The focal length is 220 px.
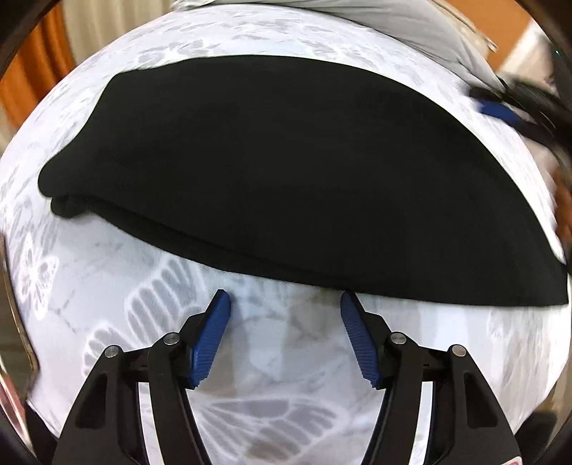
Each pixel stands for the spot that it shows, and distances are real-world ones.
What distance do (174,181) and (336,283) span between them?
0.369ft

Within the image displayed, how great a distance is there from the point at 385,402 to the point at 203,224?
11.6cm

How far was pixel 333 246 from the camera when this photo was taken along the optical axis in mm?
122

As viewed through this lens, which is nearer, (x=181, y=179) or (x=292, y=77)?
(x=181, y=179)

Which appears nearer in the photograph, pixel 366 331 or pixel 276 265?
pixel 366 331

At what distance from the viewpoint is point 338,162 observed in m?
0.135

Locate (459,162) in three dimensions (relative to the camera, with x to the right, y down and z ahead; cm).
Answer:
(18.2, -8.2, 17.1)

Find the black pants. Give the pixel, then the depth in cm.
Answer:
(286, 172), 12.8 cm

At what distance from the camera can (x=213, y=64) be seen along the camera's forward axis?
0.508 feet

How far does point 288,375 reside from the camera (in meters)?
0.101

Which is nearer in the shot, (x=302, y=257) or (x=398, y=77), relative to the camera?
(x=302, y=257)

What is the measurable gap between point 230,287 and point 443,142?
23.5cm

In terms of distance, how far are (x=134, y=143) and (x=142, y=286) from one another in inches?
3.93

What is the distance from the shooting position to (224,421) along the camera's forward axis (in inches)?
3.33

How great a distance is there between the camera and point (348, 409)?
0.317ft

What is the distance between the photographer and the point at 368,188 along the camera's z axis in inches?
5.26

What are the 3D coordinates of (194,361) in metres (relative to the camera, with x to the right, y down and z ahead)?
(-0.032, 0.042, 0.063)

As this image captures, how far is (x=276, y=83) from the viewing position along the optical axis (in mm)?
148
